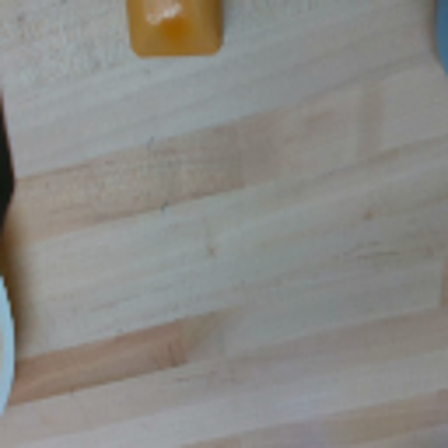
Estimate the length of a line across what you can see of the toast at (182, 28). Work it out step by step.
Physical size ≈ 4.5 cm
Endpoints: (131, 28), (222, 28)
Size in the image = 222 - 131 = 91 px
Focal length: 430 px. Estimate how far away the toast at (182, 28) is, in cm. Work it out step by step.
Depth = focal length · physical size / size in the image = 430 · 4.5 / 91 = 21.3 cm
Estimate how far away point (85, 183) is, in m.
0.277
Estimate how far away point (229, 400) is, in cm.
36.5
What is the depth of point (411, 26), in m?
0.244
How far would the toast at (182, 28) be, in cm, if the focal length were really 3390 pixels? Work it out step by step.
Depth = focal length · physical size / size in the image = 3390 · 4.5 / 91 = 167.6 cm
